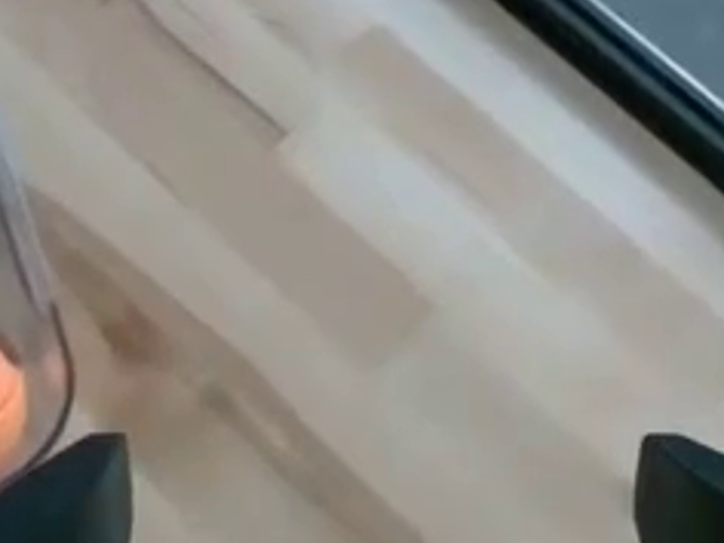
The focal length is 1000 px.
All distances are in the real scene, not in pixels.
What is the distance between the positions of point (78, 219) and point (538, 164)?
0.655ft

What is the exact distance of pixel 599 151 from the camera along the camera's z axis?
458 mm

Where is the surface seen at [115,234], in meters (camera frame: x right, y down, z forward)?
(-0.098, -0.014, 0.394)

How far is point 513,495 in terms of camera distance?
381 millimetres

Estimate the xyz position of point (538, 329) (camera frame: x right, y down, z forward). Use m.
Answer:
(0.072, 0.024, 0.413)

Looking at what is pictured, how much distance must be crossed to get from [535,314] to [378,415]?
0.082 meters

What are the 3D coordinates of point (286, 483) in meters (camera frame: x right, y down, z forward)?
(-0.028, 0.078, 0.365)

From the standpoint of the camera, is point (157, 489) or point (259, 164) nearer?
point (157, 489)

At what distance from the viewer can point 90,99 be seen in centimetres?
41.7

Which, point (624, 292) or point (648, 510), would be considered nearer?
point (648, 510)

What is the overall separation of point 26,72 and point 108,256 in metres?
0.092

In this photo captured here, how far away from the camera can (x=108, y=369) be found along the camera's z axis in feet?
1.214

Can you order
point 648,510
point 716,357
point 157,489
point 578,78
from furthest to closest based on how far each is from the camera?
point 578,78 > point 716,357 > point 157,489 > point 648,510

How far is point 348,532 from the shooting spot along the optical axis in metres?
0.362

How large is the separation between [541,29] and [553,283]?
129mm

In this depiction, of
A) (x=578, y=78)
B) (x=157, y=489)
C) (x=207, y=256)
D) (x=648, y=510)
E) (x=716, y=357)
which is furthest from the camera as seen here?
(x=578, y=78)

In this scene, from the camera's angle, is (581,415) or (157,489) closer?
(157,489)

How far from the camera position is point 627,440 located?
0.401 m

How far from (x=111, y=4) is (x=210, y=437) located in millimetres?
200

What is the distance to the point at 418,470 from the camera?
14.85 inches

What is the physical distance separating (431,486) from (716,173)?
0.657ft

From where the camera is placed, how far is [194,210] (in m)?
0.405

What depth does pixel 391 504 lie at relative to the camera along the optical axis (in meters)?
0.370
